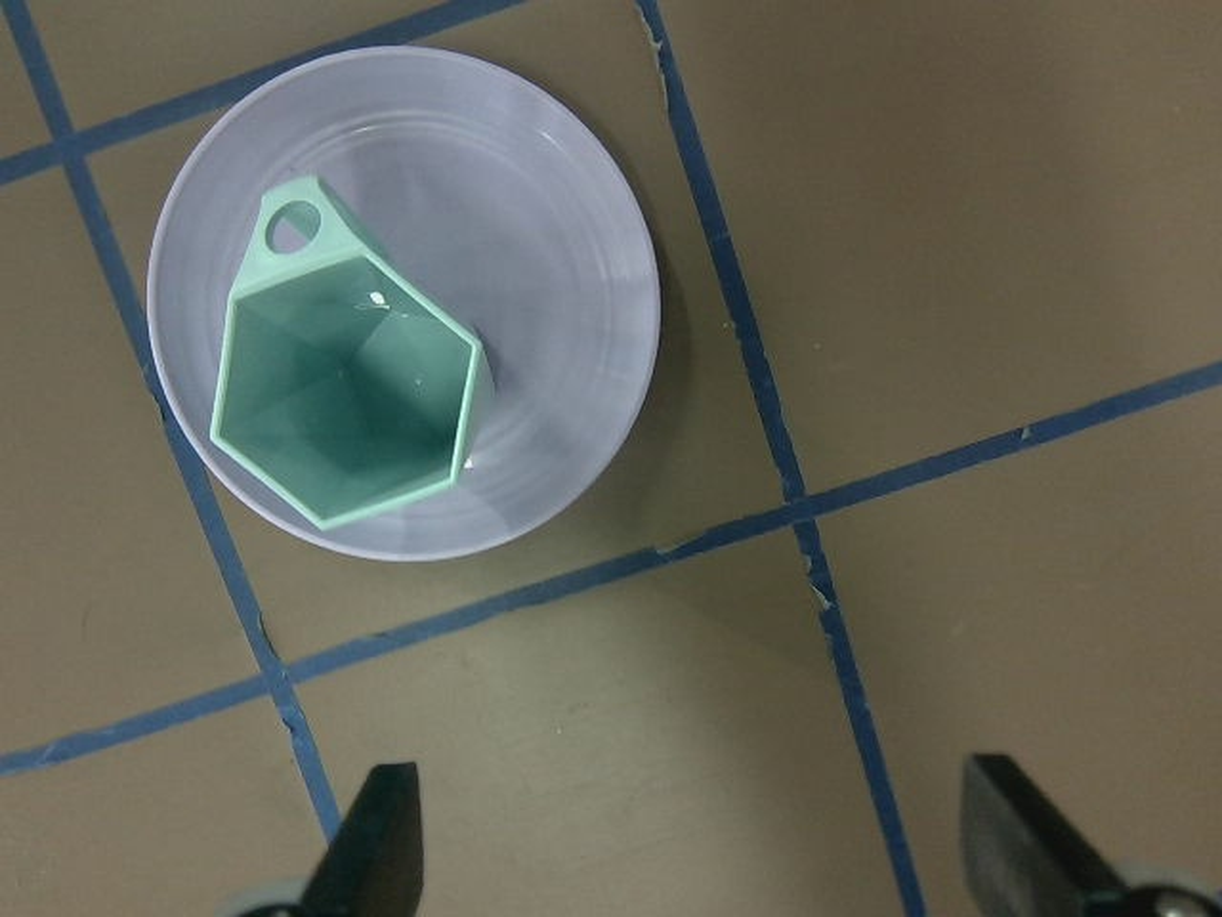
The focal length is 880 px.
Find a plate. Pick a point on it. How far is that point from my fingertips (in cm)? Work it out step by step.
Where the fingertips would meet: at (684, 778), depth ≈ 16.0 cm
Plate: at (499, 205), depth ≈ 41.1 cm
Ahead = object depth - fingertip depth = 41.1 - 16.0 = 25.1 cm
Right of the fingertips ≈ -6.8 cm
Down from the fingertips ≈ -17.5 cm
Total distance = √(ahead² + right² + down²) = √(25.1² + (-6.8)² + (-17.5)²) = 31.3 cm
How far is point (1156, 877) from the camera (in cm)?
43.7
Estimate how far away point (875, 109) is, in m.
0.408
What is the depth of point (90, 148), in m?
0.410
